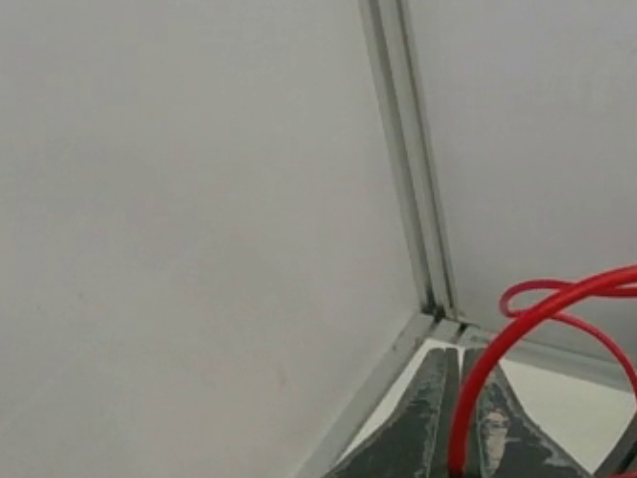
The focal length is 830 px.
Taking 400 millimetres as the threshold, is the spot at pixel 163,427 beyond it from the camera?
yes
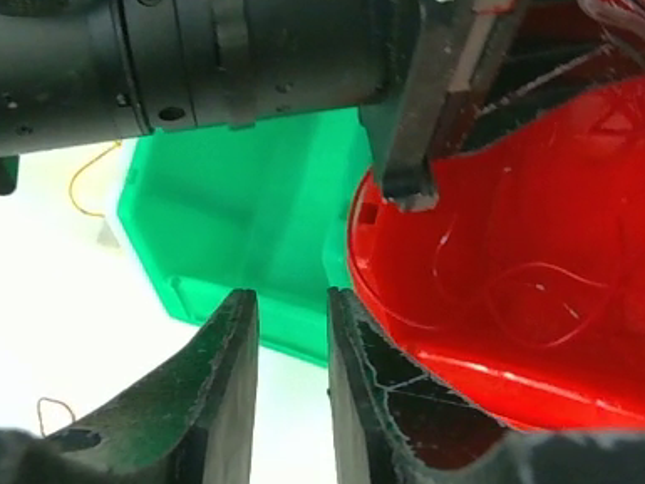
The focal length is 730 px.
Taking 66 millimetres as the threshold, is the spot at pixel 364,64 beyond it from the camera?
yes
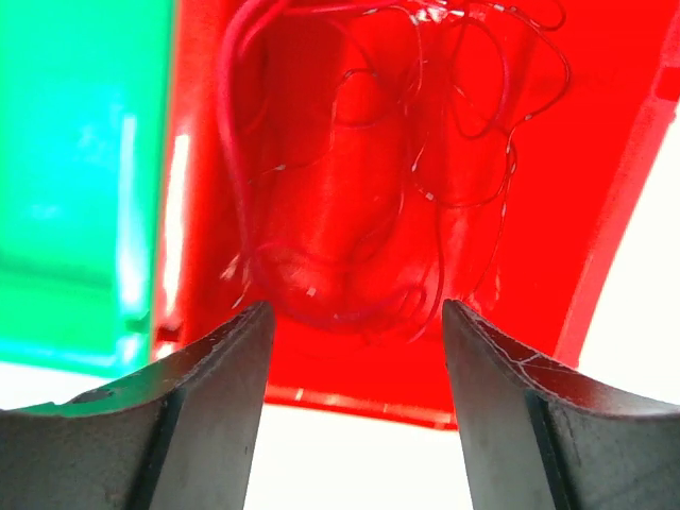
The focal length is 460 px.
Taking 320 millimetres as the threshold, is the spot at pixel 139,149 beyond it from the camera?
no
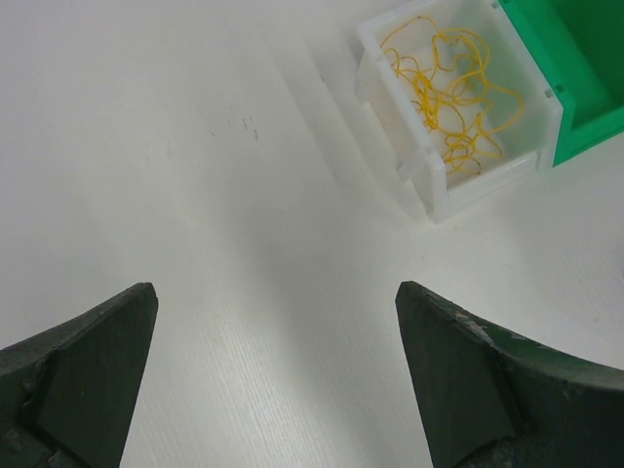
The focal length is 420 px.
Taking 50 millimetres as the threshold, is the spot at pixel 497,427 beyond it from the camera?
yes
